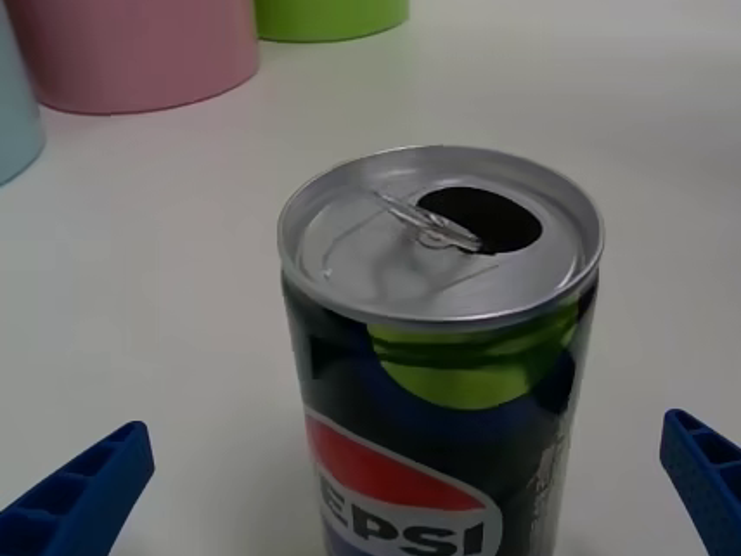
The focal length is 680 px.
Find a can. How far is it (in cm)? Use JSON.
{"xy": [442, 414], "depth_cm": 9.9}
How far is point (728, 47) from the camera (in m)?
0.49
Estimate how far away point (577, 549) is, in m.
0.17
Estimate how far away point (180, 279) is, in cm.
27.0
